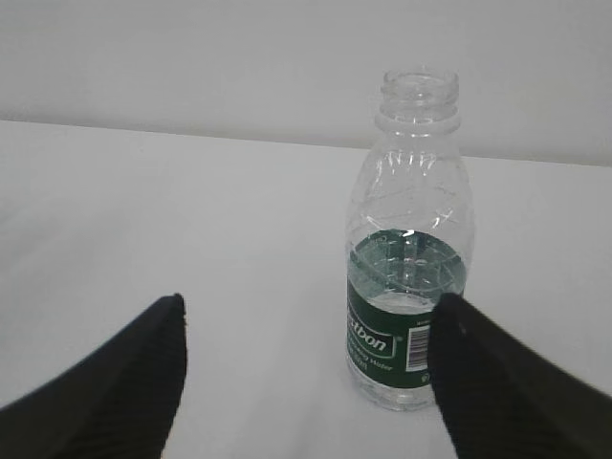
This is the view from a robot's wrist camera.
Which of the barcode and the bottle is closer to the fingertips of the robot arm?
the bottle
